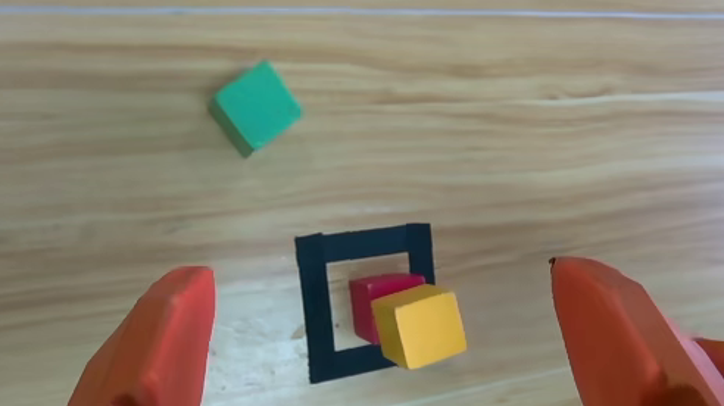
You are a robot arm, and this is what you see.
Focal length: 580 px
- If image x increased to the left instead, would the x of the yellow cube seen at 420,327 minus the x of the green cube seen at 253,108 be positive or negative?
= negative
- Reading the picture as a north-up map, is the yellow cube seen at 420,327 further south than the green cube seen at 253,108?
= yes
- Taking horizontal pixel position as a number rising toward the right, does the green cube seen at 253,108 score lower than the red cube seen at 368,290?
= yes
